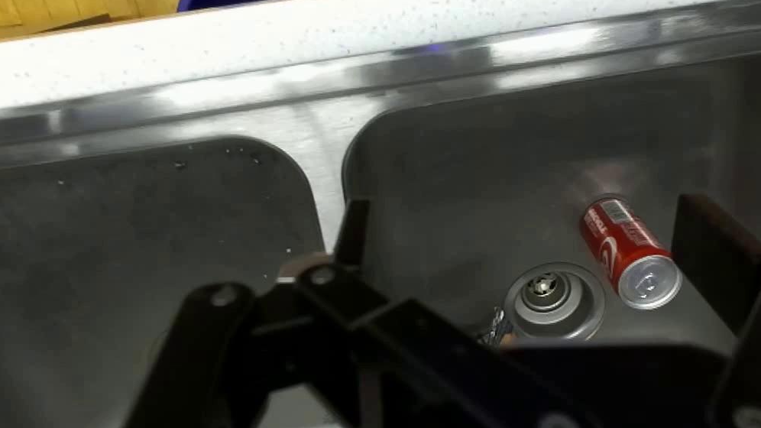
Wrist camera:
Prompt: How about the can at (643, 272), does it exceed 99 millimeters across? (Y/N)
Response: N

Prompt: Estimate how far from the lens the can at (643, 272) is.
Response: Looking through the camera, the can at (643, 272) is about 47.0 centimeters away.

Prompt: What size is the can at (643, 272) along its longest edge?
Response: The maximum extent of the can at (643, 272) is roughly 11.4 centimeters.

